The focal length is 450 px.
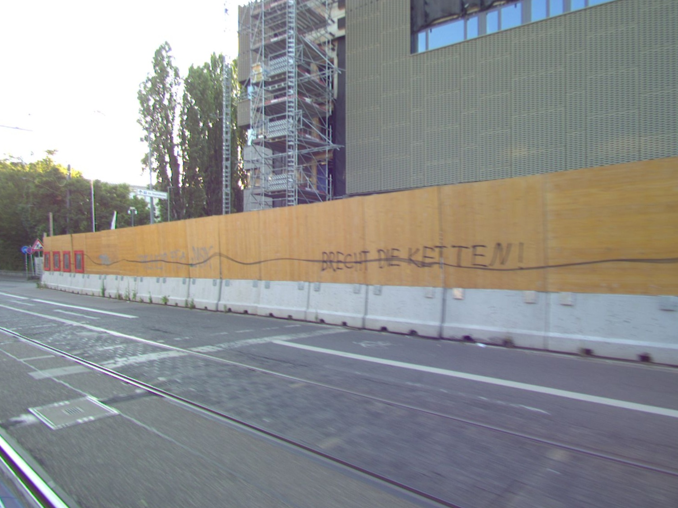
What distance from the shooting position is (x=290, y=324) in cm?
1189

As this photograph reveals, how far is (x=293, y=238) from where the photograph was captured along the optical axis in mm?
12159

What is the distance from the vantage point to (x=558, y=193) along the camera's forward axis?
24.9ft

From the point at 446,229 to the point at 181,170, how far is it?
41904 mm

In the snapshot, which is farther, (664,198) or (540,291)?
(540,291)

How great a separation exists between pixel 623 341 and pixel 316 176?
24283 mm

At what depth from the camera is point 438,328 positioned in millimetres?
8954

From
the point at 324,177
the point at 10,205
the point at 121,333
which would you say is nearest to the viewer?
the point at 121,333

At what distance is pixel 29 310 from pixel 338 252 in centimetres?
1127

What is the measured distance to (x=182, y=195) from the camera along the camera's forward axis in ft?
152

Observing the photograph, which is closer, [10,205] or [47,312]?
[47,312]

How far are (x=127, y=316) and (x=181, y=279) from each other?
2.72 m

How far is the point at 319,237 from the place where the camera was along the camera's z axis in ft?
37.6

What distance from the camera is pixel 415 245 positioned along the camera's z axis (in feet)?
31.0

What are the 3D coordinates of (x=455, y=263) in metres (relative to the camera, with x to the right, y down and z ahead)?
(2.30, 0.19, 8.89)

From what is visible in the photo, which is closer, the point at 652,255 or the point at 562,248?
the point at 652,255

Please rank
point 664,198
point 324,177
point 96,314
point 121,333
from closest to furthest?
1. point 664,198
2. point 121,333
3. point 96,314
4. point 324,177

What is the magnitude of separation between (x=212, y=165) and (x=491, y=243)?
158ft

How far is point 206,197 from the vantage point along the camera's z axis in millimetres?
54230

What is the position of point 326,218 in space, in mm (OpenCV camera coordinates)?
(-316, -857, 11274)

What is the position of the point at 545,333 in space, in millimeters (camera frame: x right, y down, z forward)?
(3542, 1331, 7689)

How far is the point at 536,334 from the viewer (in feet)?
25.6

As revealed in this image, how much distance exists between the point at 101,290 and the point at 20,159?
37.8m
